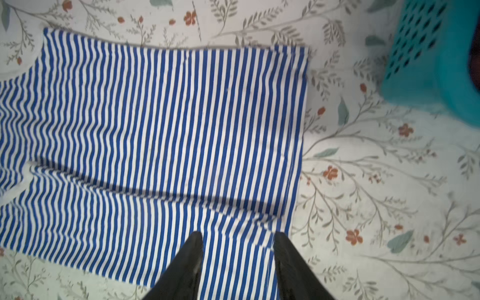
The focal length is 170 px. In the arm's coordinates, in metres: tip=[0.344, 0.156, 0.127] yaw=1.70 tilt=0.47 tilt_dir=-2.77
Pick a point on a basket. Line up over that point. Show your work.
Basket: pixel (427, 81)
Going straight down, the gripper lands at: (248, 188)
Gap right in the image ~ 0.127 m
Gap up in the image ~ 0.090 m
Image right, in the arm's axes = (cos(yaw), sin(yaw)) = (cos(1.70), sin(1.70)) = (-0.129, 0.992)
Image up, in the arm's axes = (-sin(yaw), cos(yaw)) = (-0.992, -0.129)
Move = gap right * image right + gap up * image up = 0.127 * (-0.129, 0.992) + 0.090 * (-0.992, -0.129) = (-0.106, 0.114) m
Target = tip + move = (0.344, 0.156) + (-0.106, 0.114) = (0.238, 0.270) m
Length of the move = sqrt((-0.106)**2 + 0.114**2) = 0.156 m
Lined up before the move (within 0.02 m)? 0.156 >= 0.02, so no
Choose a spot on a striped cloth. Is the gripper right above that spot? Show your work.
Striped cloth: pixel (150, 143)
Going straight down, the gripper lands at: (248, 188)
Gap right in the image ~ -0.126 m
Gap up in the image ~ 0.053 m
Image right, in the arm's axes = (cos(yaw), sin(yaw)) = (cos(1.70), sin(1.70)) = (-0.129, 0.992)
Image up, in the arm's axes = (-sin(yaw), cos(yaw)) = (-0.992, -0.129)
Move = gap right * image right + gap up * image up = -0.126 * (-0.129, 0.992) + 0.053 * (-0.992, -0.129) = (-0.036, -0.132) m
Target = tip + move = (0.344, 0.156) + (-0.036, -0.132) = (0.308, 0.024) m
Length of the move = sqrt((-0.036)**2 + (-0.132)**2) = 0.137 m
Lined up (within 0.02 m)? 0.137 >= 0.02, so no
